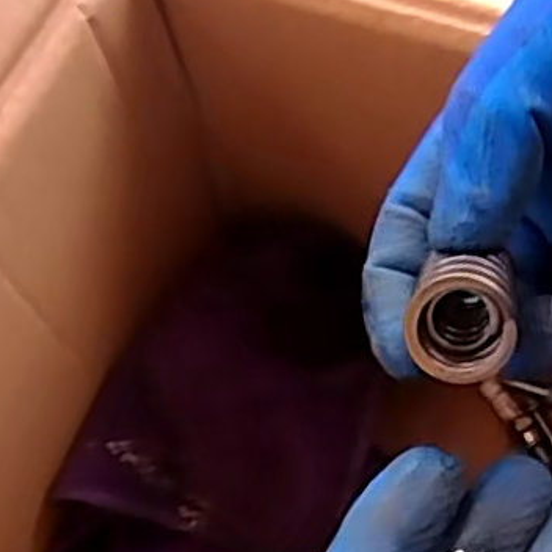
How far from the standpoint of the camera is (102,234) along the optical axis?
352 millimetres

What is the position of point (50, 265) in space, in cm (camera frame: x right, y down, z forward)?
(-7.1, -0.2, 32.6)

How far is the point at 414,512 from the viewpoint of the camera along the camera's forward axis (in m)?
0.206

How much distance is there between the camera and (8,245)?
30.3 centimetres

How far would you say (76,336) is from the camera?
1.154 feet

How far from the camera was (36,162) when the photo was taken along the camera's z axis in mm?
306

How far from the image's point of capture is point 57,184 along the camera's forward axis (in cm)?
31.9

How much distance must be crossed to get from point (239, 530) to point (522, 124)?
214mm

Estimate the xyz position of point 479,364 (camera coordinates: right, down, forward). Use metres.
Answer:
(0.042, 0.018, 0.197)

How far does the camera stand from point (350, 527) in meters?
0.210

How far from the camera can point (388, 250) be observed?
24.0cm

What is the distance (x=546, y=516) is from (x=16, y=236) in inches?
7.03

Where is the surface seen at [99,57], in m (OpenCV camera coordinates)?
(-0.053, -0.066, 0.318)

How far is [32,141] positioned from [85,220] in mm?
41

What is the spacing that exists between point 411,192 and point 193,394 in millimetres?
153

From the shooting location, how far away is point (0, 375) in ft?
1.042

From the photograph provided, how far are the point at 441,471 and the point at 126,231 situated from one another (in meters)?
0.188
